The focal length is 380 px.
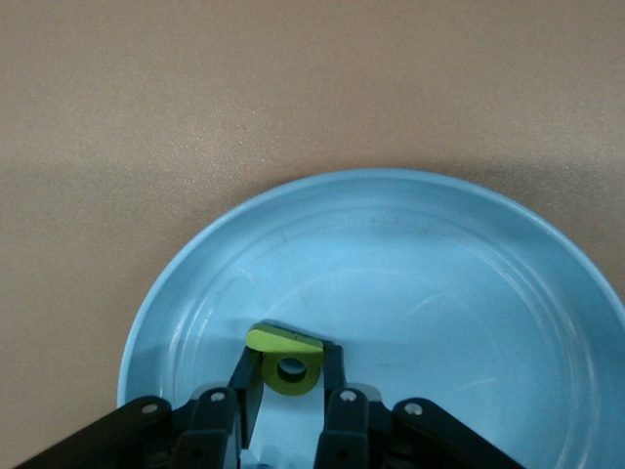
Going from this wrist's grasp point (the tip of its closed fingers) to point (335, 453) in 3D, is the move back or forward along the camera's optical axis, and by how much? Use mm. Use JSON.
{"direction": "back", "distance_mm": 79}

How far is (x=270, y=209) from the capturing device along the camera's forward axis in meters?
0.14

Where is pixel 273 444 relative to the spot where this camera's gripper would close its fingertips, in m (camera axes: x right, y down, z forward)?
(-0.009, 0.031, 0.007)

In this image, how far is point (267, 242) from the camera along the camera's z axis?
15.2 centimetres

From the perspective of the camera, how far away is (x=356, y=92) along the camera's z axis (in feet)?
0.49

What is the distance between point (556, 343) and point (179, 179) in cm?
16.9

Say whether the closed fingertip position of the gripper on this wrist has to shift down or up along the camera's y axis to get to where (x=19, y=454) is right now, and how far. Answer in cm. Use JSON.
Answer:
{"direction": "down", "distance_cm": 4.4}

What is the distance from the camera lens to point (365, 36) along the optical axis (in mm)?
147

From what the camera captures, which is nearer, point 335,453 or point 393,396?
point 335,453

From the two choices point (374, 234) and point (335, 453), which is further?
point (374, 234)

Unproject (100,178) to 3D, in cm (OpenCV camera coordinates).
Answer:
(-9.2, -2.6, 16.1)

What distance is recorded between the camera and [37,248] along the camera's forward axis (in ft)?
0.55

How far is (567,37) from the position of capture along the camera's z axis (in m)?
0.14

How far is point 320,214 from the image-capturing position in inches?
5.82

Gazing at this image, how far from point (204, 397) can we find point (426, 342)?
0.301 ft

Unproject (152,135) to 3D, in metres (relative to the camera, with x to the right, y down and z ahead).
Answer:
(-0.068, -0.043, 0.157)

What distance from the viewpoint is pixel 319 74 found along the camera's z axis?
0.492 feet

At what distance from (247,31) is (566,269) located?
14.9 centimetres

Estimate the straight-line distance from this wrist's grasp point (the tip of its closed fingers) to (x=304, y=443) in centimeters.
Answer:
3.1

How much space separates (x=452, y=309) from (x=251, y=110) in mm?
116

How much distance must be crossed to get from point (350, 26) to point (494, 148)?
0.07 m

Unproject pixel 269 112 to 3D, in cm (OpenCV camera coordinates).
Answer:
(-1.9, -5.1, 15.3)

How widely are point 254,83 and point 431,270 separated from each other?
0.10 metres

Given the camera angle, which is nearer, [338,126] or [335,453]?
[335,453]

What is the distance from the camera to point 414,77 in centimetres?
14.8
